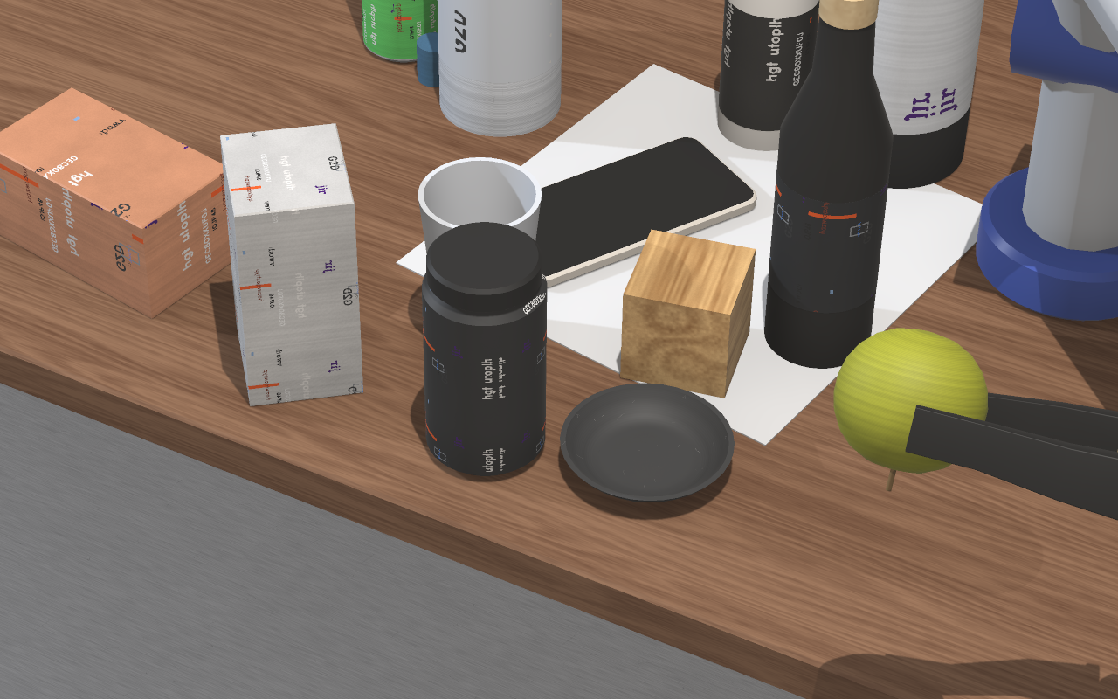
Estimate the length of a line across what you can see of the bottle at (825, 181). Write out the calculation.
Actual size ~ 6.0 cm
Edge pixels: (775, 178), (888, 187)
Apparent size = sqrt((888 - 775)**2 + (187 - 178)**2) = 113 px
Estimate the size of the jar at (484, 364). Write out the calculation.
Actual size ~ 13.6 cm
Edge pixels: (484, 222), (484, 475)
Apparent size = 475 - 222 = 253 px
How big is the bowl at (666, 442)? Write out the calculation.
Actual size ~ 9.2 cm
Edge pixels: (560, 442), (734, 442)
Apparent size = 734 - 560 = 174 px
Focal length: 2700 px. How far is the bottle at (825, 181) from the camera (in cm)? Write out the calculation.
Distance from the camera = focal length * actual size / apparent size = 2700 * 6.0 / 113 = 143.4 cm
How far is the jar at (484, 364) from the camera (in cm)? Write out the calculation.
Distance from the camera = focal length * actual size / apparent size = 2700 * 13.6 / 253 = 145.1 cm
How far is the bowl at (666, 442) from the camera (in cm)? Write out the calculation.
Distance from the camera = focal length * actual size / apparent size = 2700 * 9.2 / 174 = 142.8 cm
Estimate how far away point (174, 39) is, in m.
1.737
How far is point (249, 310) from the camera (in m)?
1.423
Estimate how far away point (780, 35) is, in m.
1.595
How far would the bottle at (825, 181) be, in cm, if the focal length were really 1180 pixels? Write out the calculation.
Distance from the camera = focal length * actual size / apparent size = 1180 * 6.0 / 113 = 62.7 cm
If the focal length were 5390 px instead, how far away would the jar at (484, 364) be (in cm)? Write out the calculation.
Distance from the camera = focal length * actual size / apparent size = 5390 * 13.6 / 253 = 289.7 cm
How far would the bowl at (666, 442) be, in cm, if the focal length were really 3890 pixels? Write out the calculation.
Distance from the camera = focal length * actual size / apparent size = 3890 * 9.2 / 174 = 205.7 cm
